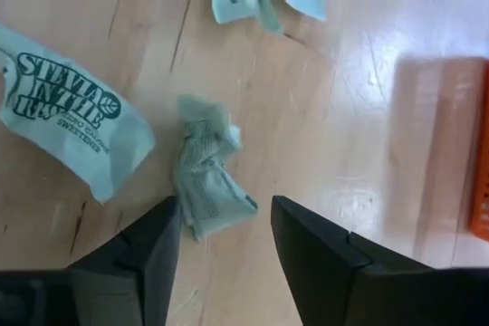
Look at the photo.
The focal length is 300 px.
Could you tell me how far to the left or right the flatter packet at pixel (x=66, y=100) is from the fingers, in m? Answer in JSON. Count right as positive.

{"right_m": -0.049}

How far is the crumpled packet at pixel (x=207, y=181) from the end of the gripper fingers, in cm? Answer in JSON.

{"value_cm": 1.5}

